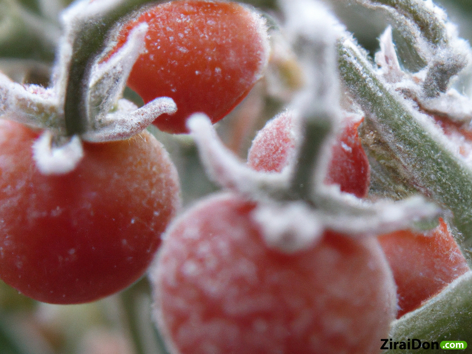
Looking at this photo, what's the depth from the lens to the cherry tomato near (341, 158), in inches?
4.5 inches
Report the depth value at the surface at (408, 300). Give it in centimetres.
13.7 centimetres
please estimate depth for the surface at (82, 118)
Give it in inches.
4.7 inches
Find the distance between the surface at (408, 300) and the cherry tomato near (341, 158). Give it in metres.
0.036 metres
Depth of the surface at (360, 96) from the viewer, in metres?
0.124 metres
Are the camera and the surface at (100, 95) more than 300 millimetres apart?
no
